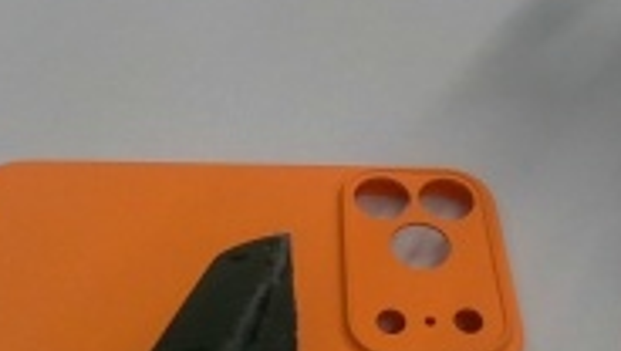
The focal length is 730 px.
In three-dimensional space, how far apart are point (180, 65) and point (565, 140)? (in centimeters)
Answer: 14.4cm
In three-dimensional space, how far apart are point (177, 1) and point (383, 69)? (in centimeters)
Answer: 9.0cm
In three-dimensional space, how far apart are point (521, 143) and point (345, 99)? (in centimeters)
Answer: 6.6cm
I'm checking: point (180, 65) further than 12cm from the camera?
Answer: yes
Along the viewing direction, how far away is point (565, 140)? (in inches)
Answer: 10.2in
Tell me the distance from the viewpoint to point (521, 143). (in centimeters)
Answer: 25.8cm
